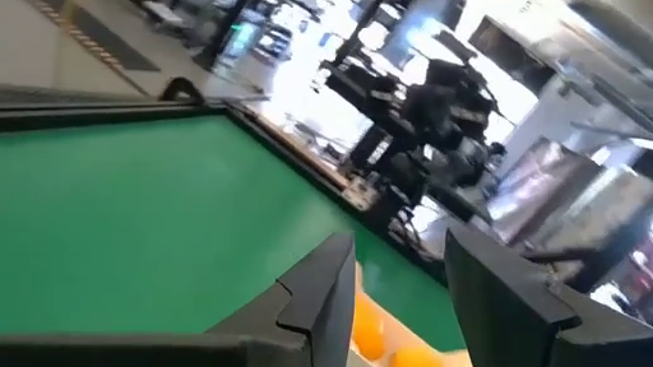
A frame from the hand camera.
The arm brings its fingertips to the orange at pixel (416, 366) by translating the gripper 45 millimetres to the right, 253 millimetres down and 220 millimetres forward.
